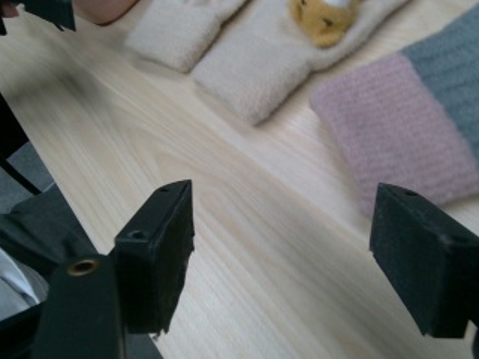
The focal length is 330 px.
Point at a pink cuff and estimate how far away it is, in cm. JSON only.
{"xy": [406, 127], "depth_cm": 15.1}
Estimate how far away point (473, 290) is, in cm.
6.7
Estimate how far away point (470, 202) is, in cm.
14.3
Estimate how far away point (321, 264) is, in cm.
15.3
